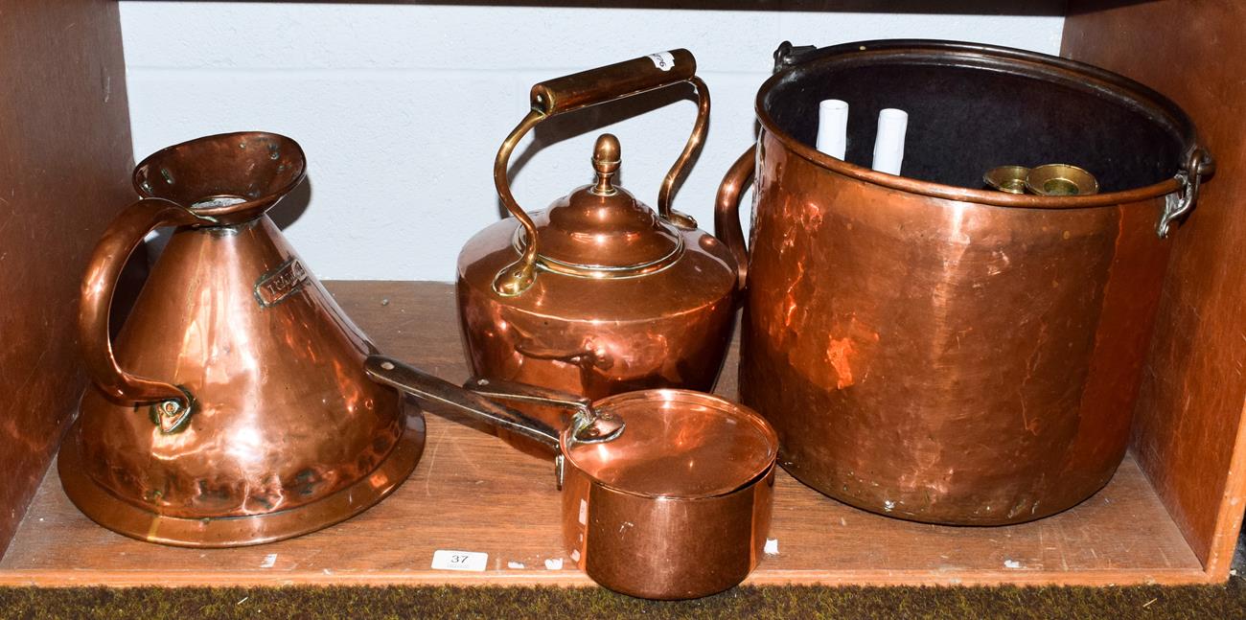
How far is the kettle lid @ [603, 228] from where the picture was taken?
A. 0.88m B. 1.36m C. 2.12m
B. 1.36m
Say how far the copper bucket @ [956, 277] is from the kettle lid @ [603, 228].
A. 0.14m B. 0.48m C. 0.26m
C. 0.26m
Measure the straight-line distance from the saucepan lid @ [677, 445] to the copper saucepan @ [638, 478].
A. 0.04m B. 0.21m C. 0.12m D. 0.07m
A. 0.04m
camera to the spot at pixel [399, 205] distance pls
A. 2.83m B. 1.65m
B. 1.65m
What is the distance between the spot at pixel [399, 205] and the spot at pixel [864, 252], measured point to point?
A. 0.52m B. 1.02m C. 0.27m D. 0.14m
A. 0.52m
